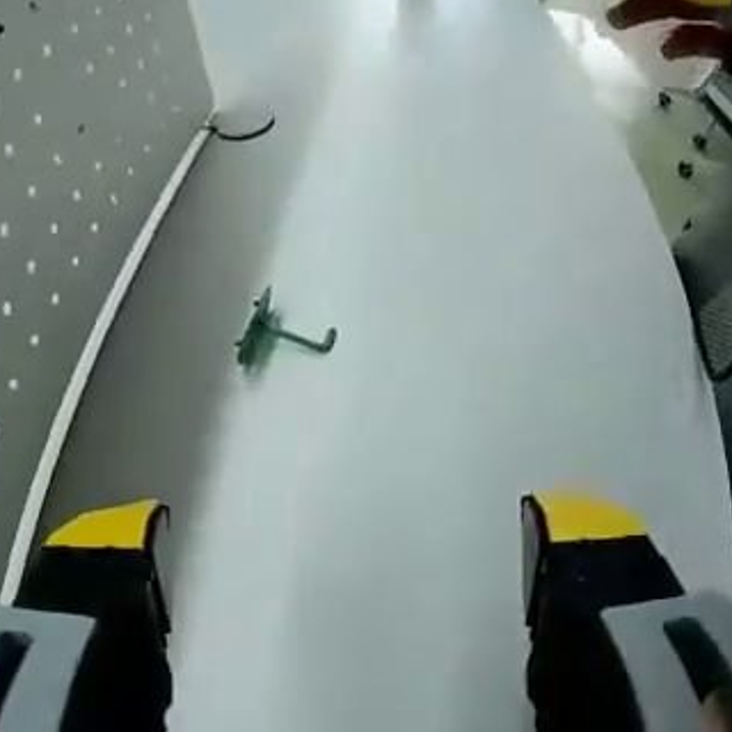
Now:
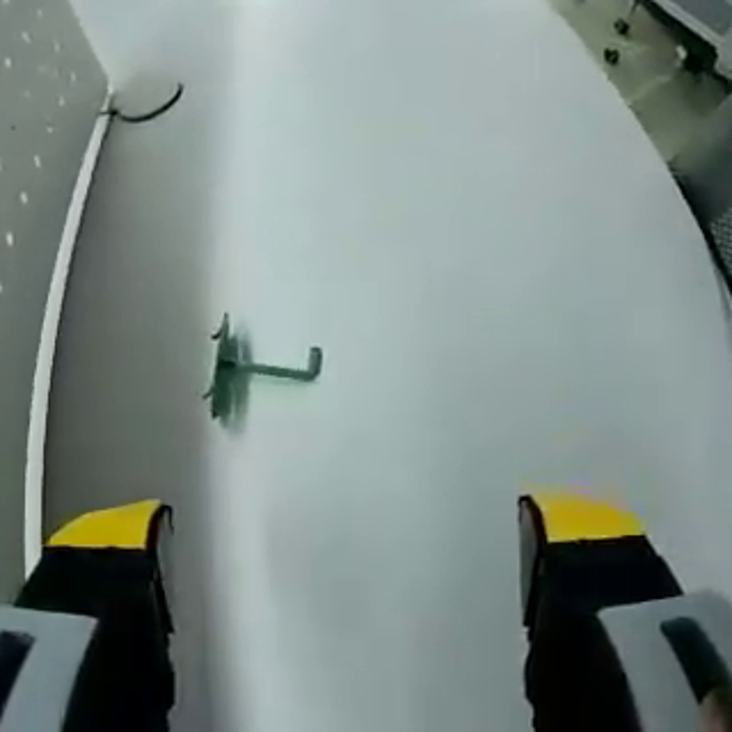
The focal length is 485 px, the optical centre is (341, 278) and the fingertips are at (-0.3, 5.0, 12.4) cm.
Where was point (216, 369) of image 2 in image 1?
[250, 326]
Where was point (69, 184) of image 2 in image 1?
[163, 180]
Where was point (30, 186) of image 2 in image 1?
[124, 185]
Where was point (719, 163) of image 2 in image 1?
[716, 247]
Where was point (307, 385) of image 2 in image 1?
[321, 356]
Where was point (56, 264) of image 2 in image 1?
[125, 264]
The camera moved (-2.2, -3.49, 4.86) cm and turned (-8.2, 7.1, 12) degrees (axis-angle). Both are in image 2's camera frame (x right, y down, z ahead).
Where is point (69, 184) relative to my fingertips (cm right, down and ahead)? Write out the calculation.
Match in image 1: (163, 180)
Lens distortion: too large to triangulate
Estimated depth ≈ 25.4 cm
Right of the camera ≈ -16.3 cm
Down from the camera ≈ -5.7 cm
Offset = (right, down, depth) - fingertips = (-16.3, -5.7, 25.4) - (-0.3, 5.0, 12.4) = (-16.0, -10.7, 13.0) cm
Between the fingers? no
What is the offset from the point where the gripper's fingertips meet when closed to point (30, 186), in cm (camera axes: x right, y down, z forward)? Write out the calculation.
Match in image 1: (124, 185)
Lens distortion: too large to triangulate
Estimated depth ≈ 21.3 cm
Right of the camera ≈ -16.3 cm
Down from the camera ≈ -4.8 cm
Offset = (right, down, depth) - fingertips = (-16.3, -4.8, 21.3) - (-0.3, 5.0, 12.4) = (-16.0, -9.8, 8.9) cm
Between the fingers? no
